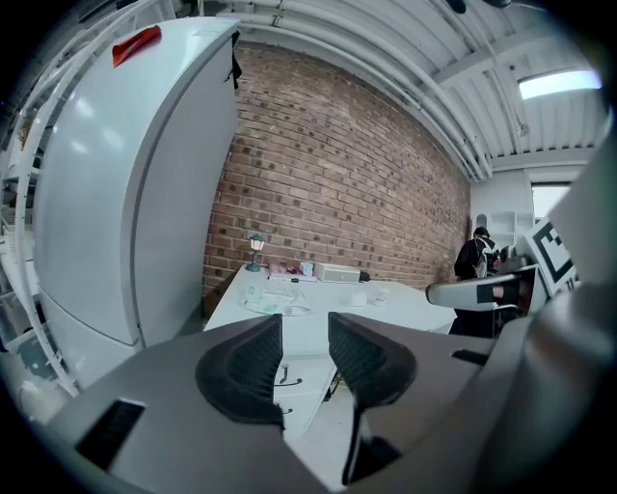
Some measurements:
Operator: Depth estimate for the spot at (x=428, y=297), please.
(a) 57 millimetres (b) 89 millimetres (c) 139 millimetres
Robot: (c)
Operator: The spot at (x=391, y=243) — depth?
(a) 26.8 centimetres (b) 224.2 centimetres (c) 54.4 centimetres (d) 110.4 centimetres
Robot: (d)
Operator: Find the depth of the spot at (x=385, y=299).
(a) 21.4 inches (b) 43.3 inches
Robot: (a)
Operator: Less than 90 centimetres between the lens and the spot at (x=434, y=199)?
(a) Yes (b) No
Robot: (b)
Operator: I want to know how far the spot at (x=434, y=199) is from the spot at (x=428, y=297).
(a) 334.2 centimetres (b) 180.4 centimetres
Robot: (b)
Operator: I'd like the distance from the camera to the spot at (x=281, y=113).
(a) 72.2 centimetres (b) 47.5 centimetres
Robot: (a)
